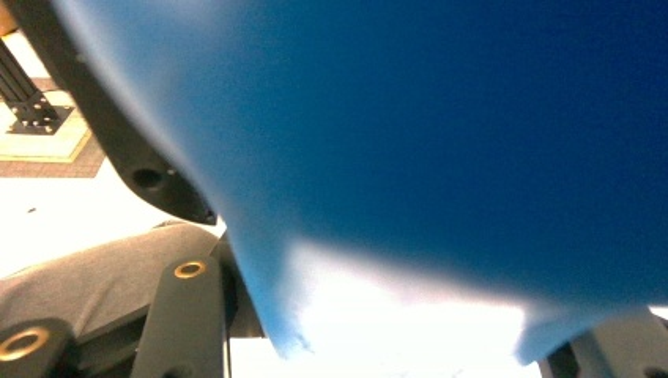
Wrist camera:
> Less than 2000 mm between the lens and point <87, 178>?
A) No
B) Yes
B
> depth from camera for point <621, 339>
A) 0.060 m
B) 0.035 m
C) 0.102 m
A
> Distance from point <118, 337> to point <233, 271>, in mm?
25 mm
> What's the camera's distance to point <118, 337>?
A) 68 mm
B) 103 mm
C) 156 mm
A
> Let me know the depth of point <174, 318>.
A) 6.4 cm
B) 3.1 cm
A
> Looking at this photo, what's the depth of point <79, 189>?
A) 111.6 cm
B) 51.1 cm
A
